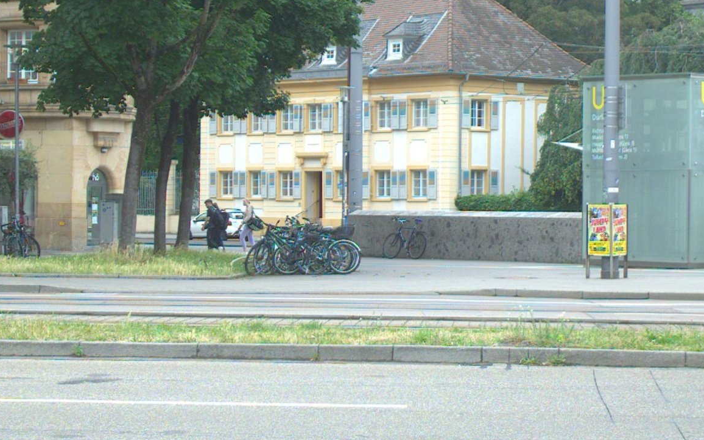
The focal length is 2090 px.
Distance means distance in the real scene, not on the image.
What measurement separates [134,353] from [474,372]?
115 inches

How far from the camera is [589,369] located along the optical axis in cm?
1668

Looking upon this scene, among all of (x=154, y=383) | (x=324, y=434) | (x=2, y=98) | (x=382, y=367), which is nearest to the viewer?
(x=324, y=434)

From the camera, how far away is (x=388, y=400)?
1439 cm

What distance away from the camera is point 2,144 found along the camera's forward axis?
58.1 meters

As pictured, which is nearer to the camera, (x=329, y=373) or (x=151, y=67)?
(x=329, y=373)

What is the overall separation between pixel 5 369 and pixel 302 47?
33.8 meters

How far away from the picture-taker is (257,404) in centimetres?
1422

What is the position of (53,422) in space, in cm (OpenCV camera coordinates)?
(-188, 127, 1310)

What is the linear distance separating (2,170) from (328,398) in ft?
146

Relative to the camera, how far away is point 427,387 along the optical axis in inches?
600

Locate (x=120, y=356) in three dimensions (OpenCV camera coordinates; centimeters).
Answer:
(-191, 112, 1723)

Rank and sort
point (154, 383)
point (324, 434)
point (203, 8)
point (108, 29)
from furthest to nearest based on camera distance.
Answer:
point (203, 8) → point (108, 29) → point (154, 383) → point (324, 434)

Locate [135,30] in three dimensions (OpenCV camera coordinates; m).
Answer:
(-3.97, -3.46, 38.21)

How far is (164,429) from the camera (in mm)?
12729

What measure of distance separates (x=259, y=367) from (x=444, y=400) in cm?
261

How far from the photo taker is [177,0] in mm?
38399

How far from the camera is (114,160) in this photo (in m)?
70.5

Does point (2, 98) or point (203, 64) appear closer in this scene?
point (203, 64)

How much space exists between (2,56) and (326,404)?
45.2m

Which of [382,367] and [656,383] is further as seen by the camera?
[382,367]

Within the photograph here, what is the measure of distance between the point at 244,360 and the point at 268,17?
3170cm

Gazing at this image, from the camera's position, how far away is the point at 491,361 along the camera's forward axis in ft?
55.3
